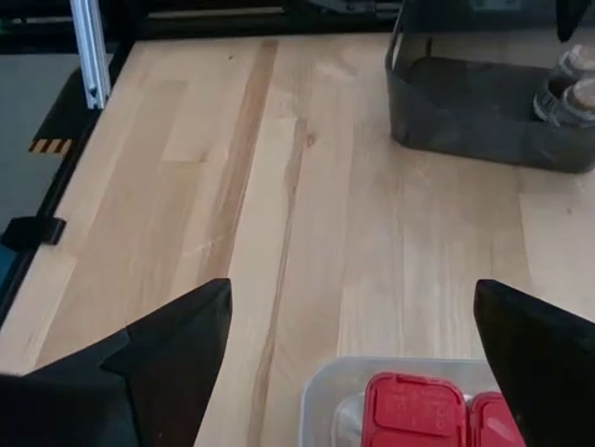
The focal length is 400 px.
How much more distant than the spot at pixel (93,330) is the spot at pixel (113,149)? about 3.7 in
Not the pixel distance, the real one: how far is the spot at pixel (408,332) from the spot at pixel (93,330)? about 9.7 in
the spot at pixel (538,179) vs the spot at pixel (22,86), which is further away the spot at pixel (22,86)
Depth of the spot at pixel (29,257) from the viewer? about 14.6 in
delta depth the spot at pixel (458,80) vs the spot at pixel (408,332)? about 4.1 in
